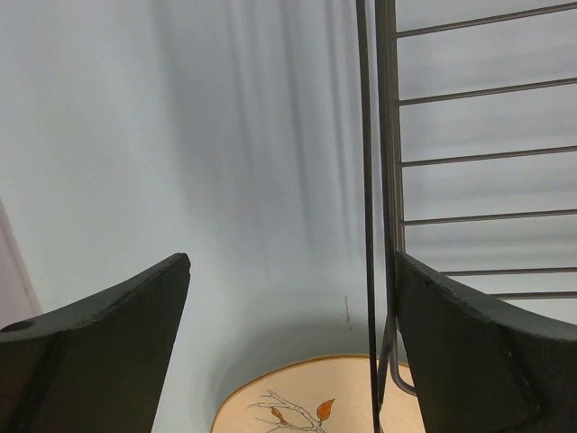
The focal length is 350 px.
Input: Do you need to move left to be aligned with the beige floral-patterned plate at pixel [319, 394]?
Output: No
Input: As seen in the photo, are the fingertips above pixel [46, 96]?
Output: No
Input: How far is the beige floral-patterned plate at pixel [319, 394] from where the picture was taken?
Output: 242 mm
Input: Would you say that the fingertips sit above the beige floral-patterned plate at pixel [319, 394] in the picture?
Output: Yes
